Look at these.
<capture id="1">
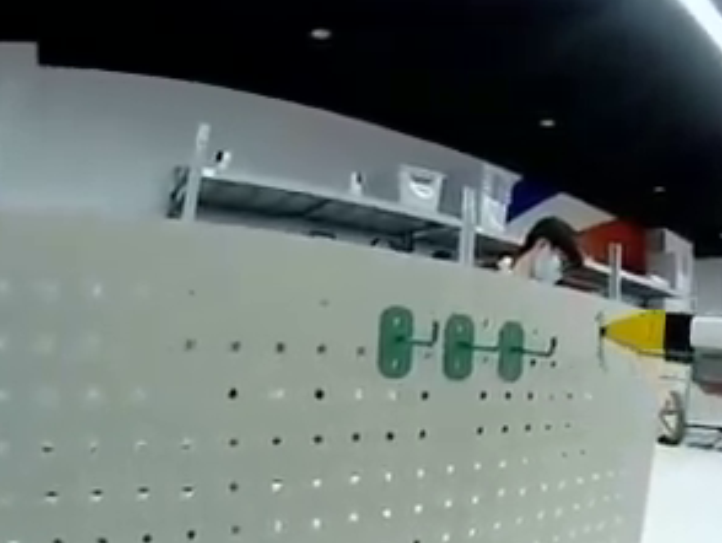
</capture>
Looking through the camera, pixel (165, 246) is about 263 mm away.
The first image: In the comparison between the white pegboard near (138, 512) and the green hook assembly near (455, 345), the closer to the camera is the white pegboard.
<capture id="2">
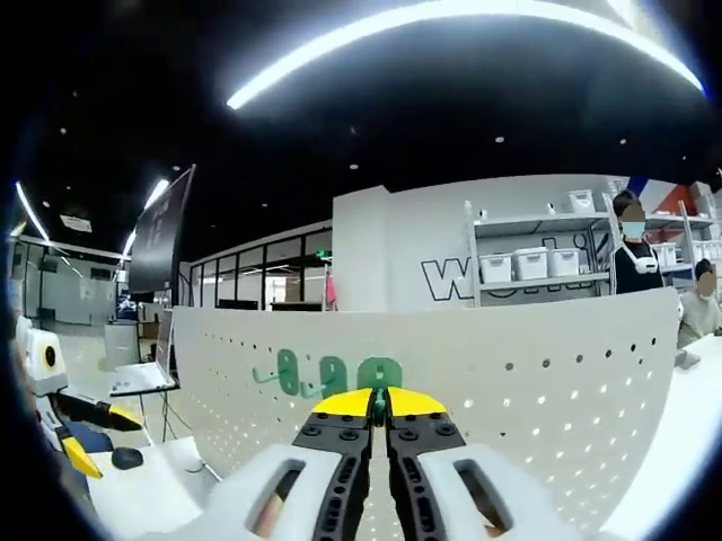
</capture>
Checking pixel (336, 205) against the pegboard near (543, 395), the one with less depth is the pegboard near (543, 395).
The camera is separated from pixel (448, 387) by 141 mm.
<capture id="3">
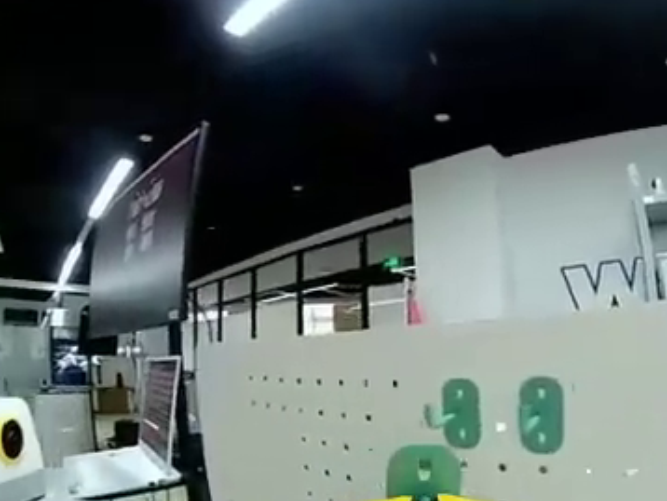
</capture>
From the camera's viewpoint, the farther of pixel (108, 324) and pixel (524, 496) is pixel (108, 324).
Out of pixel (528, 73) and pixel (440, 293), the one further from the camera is pixel (440, 293).
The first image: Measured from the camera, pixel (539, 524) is 378 mm away.
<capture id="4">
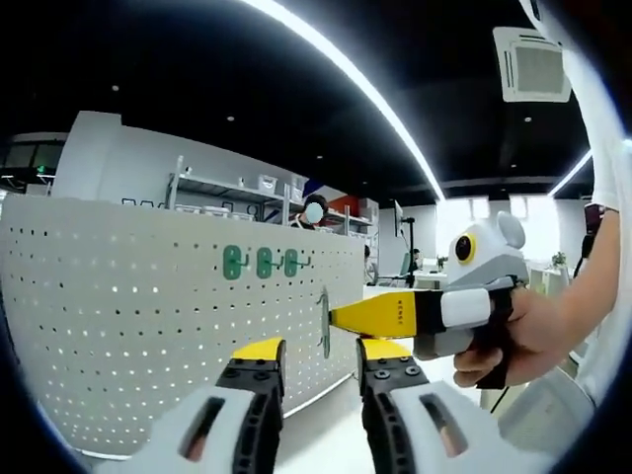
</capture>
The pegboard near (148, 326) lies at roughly 162 mm from the camera.
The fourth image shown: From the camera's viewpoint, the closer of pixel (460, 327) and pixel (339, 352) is pixel (460, 327).
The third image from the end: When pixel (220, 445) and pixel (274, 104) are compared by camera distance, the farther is pixel (274, 104).
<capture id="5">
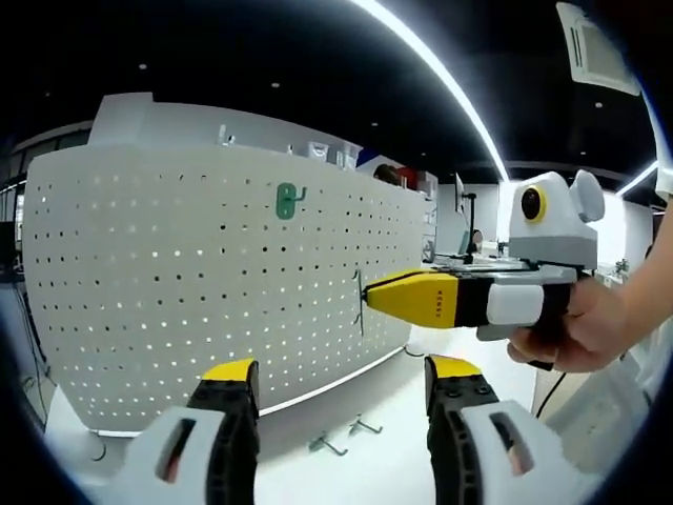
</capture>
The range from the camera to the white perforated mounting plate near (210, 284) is 213 mm.
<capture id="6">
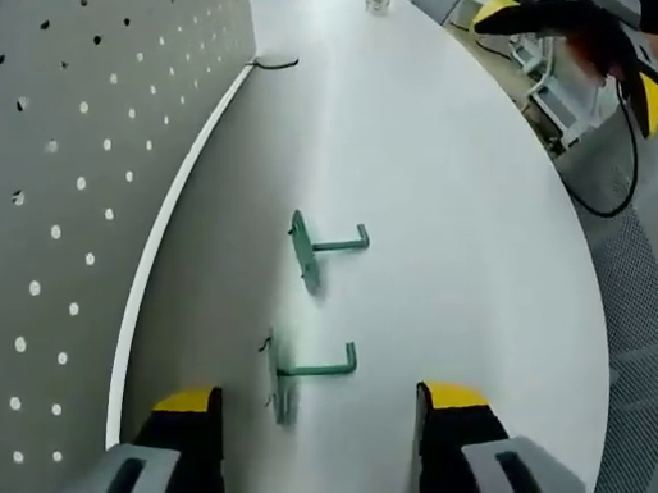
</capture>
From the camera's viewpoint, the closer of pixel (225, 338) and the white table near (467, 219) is pixel (225, 338).
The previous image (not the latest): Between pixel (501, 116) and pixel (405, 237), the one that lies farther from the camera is pixel (501, 116).
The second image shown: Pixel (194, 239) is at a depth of 4019 mm.
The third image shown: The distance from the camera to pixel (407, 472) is 114 mm.
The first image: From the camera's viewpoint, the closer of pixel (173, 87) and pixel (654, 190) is pixel (173, 87).
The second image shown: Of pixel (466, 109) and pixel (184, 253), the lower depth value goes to pixel (466, 109).
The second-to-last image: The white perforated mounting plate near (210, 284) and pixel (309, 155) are 2576 mm apart.
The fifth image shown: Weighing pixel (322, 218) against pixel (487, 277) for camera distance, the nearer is pixel (487, 277).
